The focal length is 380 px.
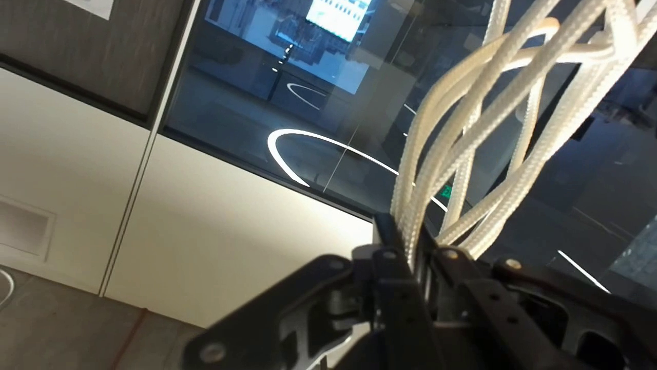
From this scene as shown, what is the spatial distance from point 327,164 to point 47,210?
1974 mm

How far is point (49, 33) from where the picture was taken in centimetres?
213.2

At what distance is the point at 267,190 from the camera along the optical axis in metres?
2.454

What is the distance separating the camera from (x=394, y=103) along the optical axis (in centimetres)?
251.6

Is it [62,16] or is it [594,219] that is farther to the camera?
[594,219]

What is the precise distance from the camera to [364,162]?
8.771ft

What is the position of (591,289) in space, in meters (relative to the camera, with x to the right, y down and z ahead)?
(0.076, 0.030, 0.109)

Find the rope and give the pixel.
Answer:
[572,115]

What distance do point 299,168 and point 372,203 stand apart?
59.5 centimetres

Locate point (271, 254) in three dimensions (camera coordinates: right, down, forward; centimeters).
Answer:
(-41.6, 48.2, 267.0)

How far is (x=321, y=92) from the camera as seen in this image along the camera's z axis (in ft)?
8.135

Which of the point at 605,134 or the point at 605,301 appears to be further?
the point at 605,134

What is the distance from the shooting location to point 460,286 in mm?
106

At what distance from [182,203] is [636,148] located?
3.055 metres

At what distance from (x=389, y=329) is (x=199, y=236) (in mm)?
2732

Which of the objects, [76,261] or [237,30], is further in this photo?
[76,261]

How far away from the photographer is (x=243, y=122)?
249.6 cm

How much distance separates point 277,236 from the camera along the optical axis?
8.521 ft
